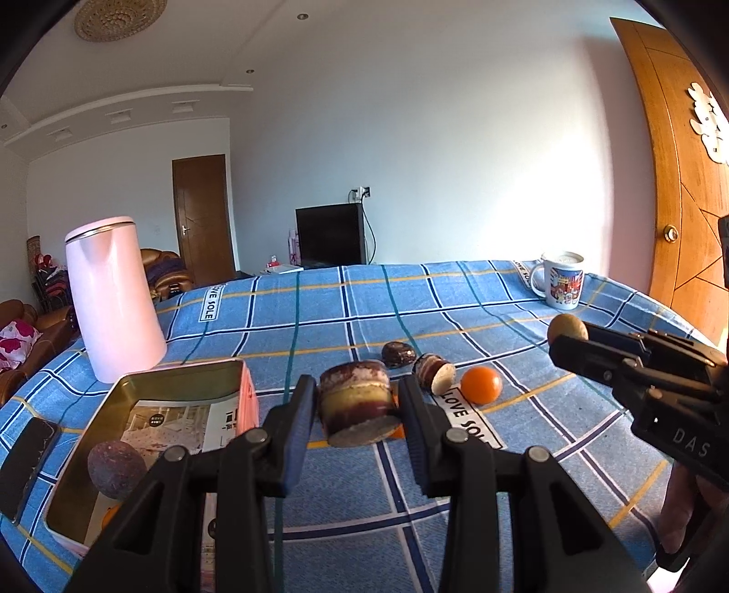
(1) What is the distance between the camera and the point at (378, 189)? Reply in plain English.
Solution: The z-distance from the camera to the point at (378, 189) is 66.2 inches.
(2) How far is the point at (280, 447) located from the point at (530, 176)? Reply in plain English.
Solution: A string stretched from the point at (280, 447) to the point at (530, 176) would measure 54.4 inches.
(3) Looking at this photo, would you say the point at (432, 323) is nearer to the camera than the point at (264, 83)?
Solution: yes
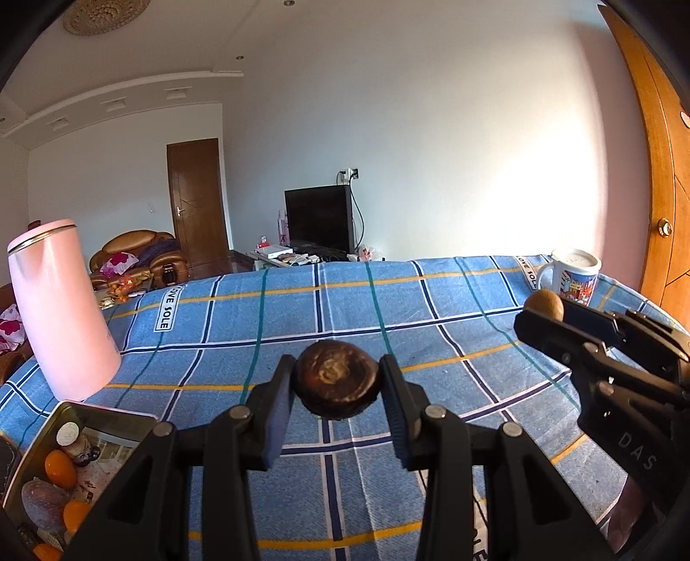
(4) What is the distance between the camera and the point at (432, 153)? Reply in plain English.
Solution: The z-distance from the camera to the point at (432, 153) is 45.7 inches.
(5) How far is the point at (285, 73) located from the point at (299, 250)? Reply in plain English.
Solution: A string stretched from the point at (285, 73) to the point at (299, 250) would measure 71.5 inches.
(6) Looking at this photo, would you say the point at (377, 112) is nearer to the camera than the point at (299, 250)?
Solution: yes
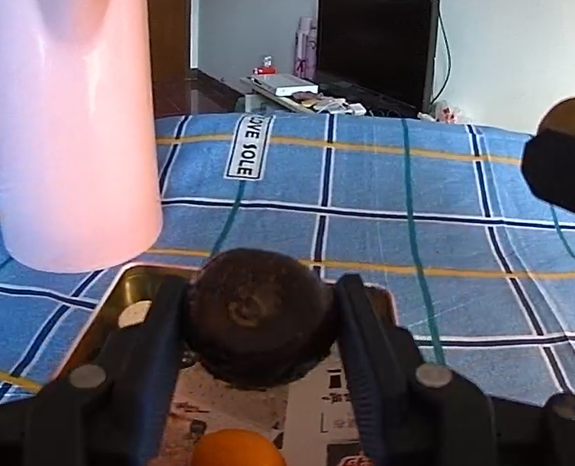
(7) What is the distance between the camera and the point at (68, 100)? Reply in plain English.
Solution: The z-distance from the camera to the point at (68, 100) is 10.4 inches.
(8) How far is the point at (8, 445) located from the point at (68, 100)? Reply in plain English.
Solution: A string stretched from the point at (8, 445) to the point at (68, 100) would measure 9.9 inches.
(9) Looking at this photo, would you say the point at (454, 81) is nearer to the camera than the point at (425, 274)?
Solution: no
